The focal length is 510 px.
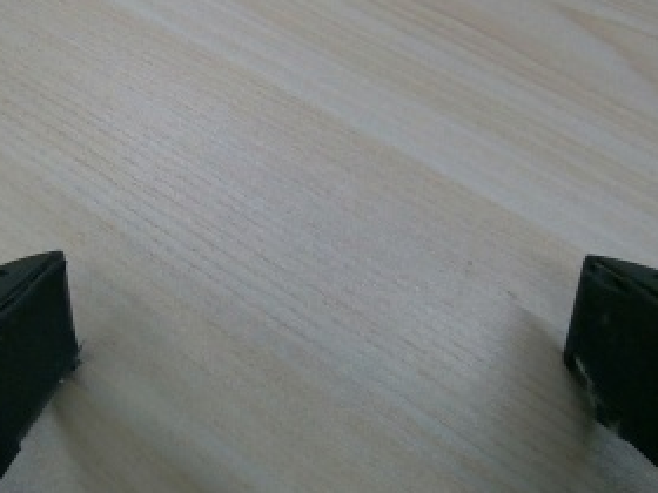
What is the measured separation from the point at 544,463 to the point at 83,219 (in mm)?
108

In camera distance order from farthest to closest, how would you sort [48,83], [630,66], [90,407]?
[630,66], [48,83], [90,407]

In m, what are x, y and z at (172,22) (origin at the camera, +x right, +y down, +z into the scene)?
(-0.043, -0.062, 0.137)

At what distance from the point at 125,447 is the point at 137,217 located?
1.93 inches

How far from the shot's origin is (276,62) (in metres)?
0.134

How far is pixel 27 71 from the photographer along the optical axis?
4.94 inches

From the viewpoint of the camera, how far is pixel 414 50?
140mm

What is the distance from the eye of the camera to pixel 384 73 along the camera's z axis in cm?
13.6

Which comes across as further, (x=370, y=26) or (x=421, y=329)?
(x=370, y=26)

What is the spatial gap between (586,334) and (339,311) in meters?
0.045

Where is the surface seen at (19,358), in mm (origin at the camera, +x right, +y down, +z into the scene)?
(-43, 16, 67)

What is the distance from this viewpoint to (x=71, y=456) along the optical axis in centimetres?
9.2

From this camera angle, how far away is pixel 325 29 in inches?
5.54

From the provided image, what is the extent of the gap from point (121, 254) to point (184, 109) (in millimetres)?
41

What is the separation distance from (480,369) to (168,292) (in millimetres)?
67

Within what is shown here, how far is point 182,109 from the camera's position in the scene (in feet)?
0.412

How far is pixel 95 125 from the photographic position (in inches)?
4.76

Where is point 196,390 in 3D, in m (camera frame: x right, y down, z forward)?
(-0.026, 0.029, 0.099)

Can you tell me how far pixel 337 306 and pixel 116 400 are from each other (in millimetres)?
48

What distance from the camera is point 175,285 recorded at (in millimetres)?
107

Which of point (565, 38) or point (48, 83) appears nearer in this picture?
point (48, 83)

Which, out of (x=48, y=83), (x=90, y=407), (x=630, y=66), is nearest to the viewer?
(x=90, y=407)
